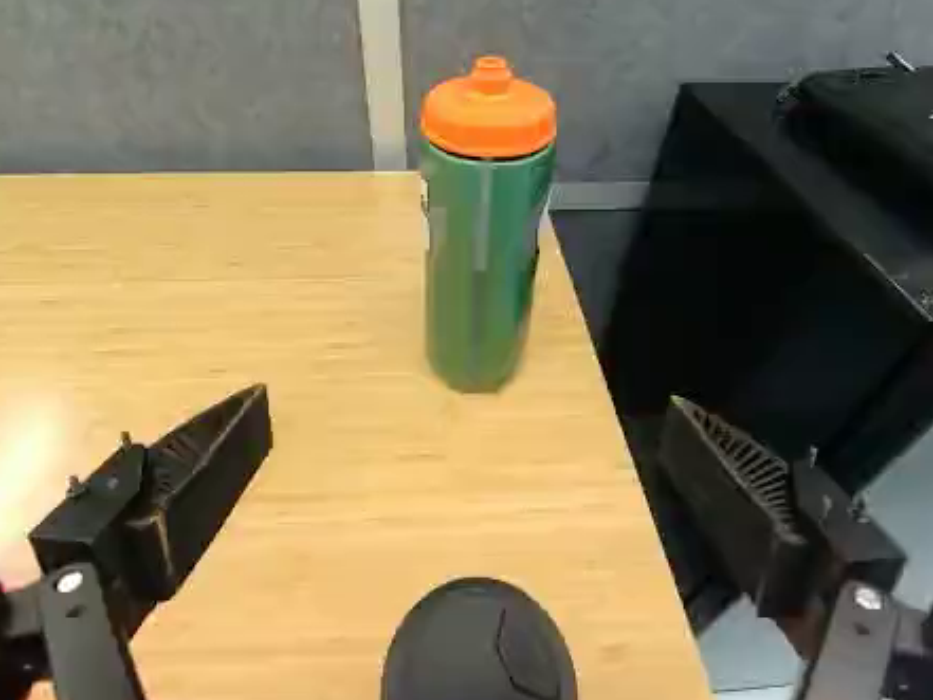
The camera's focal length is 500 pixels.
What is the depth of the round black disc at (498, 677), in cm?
24.1
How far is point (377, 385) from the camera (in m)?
0.38
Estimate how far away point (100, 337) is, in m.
0.40
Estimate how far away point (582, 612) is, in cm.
26.6
